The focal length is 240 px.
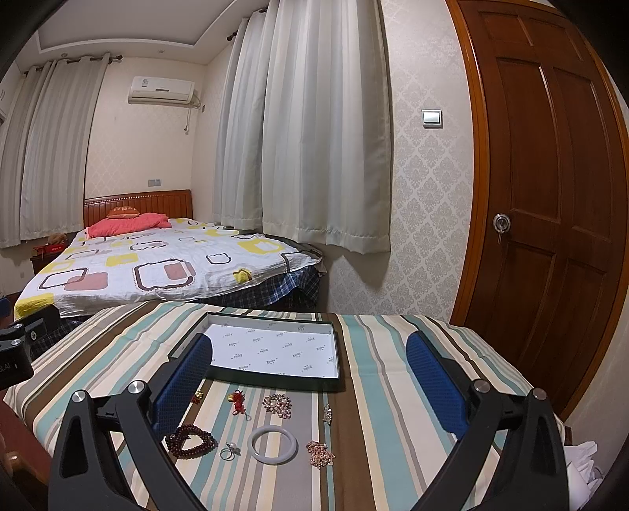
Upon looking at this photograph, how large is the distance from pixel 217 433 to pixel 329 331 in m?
0.368

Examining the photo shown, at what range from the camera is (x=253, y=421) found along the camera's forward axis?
1.027 ft

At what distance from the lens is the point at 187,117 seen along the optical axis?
2.318m

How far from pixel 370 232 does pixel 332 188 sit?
0.999 feet

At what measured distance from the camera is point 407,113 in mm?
808

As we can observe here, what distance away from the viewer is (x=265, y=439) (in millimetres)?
282

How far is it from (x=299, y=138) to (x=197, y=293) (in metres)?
0.882

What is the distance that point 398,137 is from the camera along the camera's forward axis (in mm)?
869

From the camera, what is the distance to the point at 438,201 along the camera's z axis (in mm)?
816

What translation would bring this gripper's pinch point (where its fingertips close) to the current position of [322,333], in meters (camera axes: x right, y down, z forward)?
(0.036, 0.123, 0.454)

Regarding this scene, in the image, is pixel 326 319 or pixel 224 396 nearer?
pixel 224 396

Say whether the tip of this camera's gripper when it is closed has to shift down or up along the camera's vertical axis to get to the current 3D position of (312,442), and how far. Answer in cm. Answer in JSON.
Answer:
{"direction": "down", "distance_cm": 21.2}

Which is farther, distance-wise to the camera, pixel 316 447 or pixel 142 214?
pixel 142 214

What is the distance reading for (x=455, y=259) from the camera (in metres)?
0.810

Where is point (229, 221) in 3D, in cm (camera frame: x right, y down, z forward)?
(-57.8, -35.1, 171.0)

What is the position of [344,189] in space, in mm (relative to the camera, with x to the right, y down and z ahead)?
(167, -353, 1018)

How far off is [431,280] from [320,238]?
22.50 inches

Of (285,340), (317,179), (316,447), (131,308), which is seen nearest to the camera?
(316,447)

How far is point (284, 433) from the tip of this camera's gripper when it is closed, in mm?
264

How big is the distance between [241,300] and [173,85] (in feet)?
9.166

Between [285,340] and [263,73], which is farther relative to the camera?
[263,73]

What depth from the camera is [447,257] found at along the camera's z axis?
2.730 ft

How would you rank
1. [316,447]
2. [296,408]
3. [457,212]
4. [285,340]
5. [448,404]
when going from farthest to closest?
[457,212]
[285,340]
[296,408]
[316,447]
[448,404]

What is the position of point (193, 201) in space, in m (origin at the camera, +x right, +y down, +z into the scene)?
(-1.418, -0.844, 2.673)

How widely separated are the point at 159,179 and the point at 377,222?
263.3 centimetres

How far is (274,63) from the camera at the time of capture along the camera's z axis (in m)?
1.117

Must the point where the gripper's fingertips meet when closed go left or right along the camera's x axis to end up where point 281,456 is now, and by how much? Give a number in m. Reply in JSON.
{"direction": "left", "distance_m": 0.036}
